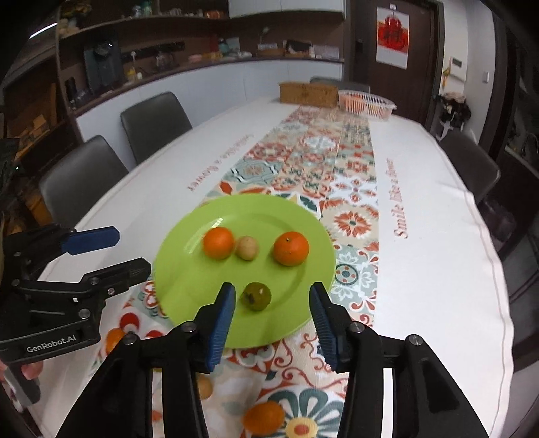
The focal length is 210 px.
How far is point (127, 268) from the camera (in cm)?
11.3
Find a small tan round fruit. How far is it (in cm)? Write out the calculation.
Pixel: (248, 245)
Opposite edges: (245, 260), (249, 236)
Apparent size = √((249 - 245)² + (260 - 236)²) = 24 px
Actual size ≈ 3.0 cm
Depth = focal length · actual size / apparent size = 210 · 3.0 / 24 = 26.2 cm
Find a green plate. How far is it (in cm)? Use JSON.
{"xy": [189, 280], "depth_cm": 23.2}
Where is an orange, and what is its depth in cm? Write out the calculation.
Pixel: (290, 247)
Opposite edges: (273, 248), (309, 248)
Apparent size = 309 - 273 = 36 px
Actual size ≈ 4.0 cm
Depth = focal length · actual size / apparent size = 210 · 4.0 / 36 = 23.3 cm
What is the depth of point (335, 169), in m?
0.40
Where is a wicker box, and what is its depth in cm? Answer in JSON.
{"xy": [300, 93], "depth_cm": 76.8}
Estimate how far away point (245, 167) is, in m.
0.41
